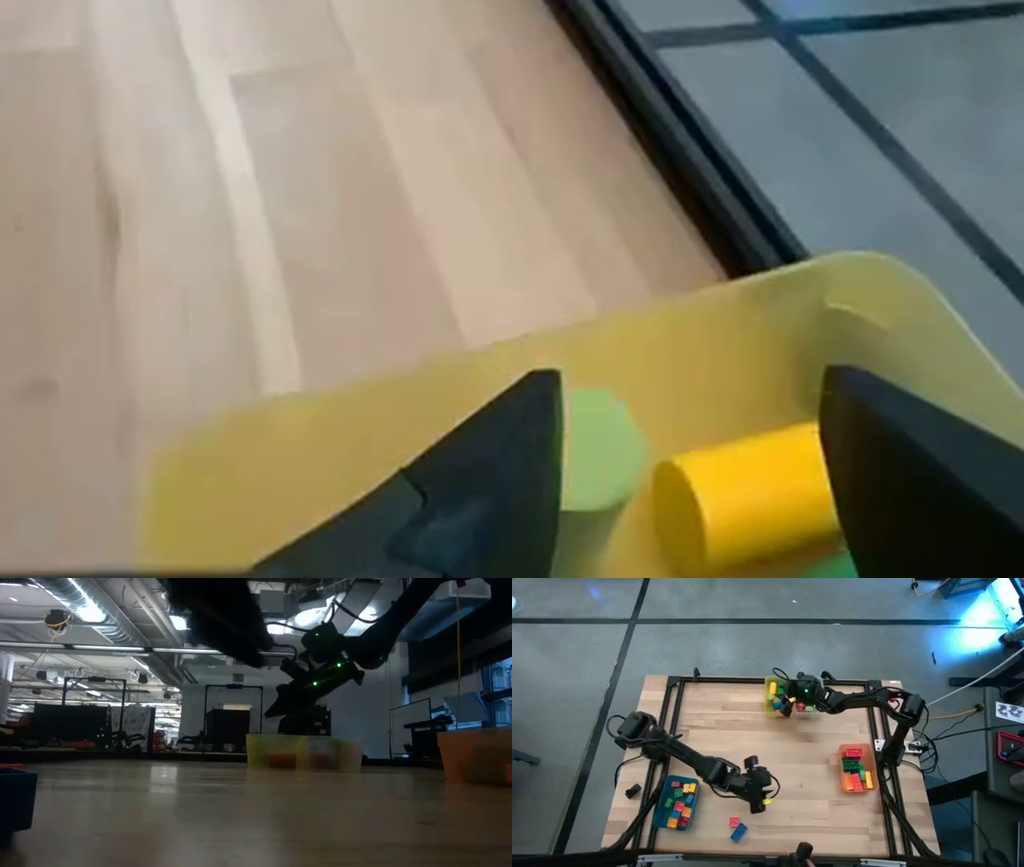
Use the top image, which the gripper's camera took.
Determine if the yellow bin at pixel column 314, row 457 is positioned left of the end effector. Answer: yes
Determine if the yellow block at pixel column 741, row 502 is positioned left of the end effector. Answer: no
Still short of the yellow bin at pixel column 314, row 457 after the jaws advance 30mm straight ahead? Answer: yes
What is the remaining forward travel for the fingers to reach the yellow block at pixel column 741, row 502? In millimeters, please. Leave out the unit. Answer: 79
